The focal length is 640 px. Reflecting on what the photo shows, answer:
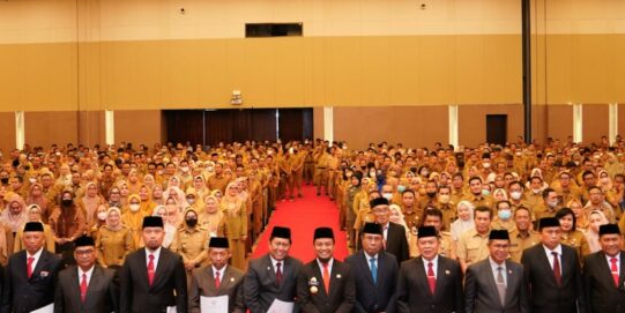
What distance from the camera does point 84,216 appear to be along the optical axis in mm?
10043

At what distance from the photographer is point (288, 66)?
24.7 meters

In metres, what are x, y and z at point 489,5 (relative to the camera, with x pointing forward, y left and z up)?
(24.20, -6.75, 5.78)

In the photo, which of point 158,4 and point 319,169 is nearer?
point 319,169

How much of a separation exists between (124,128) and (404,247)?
19755 millimetres

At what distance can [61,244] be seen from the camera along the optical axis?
8.99 metres

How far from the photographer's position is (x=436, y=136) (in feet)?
81.2

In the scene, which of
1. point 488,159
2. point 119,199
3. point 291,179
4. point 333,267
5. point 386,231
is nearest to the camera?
point 333,267

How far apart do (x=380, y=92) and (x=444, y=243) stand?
1775 centimetres

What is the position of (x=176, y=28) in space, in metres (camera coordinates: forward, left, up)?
(24.78, 5.21, 4.91)

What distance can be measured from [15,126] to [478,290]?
2397 centimetres

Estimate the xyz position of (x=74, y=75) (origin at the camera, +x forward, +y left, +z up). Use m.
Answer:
(25.22, 9.20, 3.13)

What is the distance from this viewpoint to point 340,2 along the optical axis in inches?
961

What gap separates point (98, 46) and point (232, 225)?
17667mm

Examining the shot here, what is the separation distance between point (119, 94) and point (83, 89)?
4.64 ft

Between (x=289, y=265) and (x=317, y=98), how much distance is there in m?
19.5

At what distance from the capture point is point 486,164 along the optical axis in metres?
14.3

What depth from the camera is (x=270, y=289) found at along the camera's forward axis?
5.47 metres

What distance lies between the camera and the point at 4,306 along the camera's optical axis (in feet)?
19.3

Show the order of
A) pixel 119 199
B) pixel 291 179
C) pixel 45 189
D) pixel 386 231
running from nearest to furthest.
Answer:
pixel 386 231
pixel 119 199
pixel 45 189
pixel 291 179

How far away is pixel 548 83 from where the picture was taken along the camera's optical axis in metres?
24.3

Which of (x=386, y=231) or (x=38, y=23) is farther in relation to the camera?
(x=38, y=23)

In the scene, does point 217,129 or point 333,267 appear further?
point 217,129
